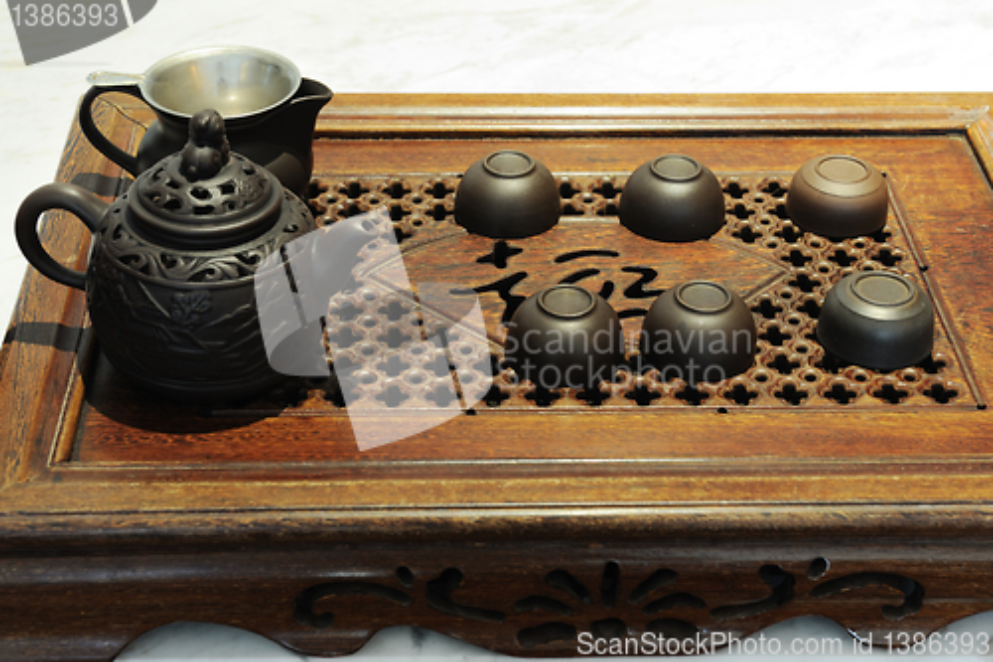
Operator: What's the z-distance of the honeycomb carved panel from the camera? In cm, please.
Robot: 90.5 cm
Operator: Tell me the distance from the viewpoint to pixel (843, 261). In cm, please.
Robot: 92.8 cm
Operator: What's the additional depth of pixel (400, 185) compared with the teapot knob located at (205, 146)? In cm, please.
Robot: 21.3 cm
